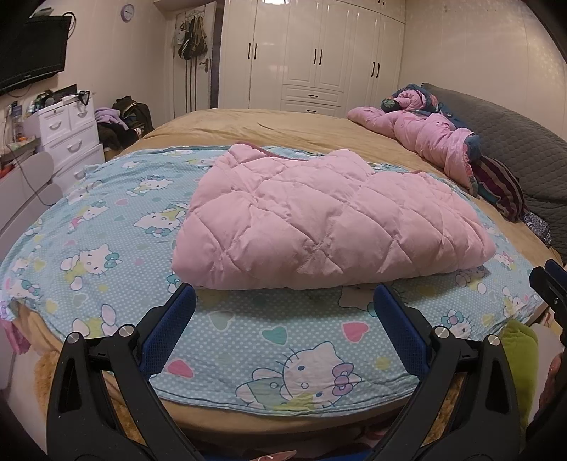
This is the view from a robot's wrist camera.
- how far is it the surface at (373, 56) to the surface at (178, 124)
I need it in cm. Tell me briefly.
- They're about 261.9cm apart.
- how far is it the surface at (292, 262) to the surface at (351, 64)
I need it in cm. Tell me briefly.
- They're about 296.6cm apart.
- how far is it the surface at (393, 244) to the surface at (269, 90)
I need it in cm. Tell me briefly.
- They're about 270.2cm apart.
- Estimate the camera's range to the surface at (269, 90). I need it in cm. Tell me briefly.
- I'd estimate 232.5cm.
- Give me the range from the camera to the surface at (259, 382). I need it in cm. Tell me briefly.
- That's 18.6cm.
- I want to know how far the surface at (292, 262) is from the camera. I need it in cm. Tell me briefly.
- Somewhere near 22.9cm.
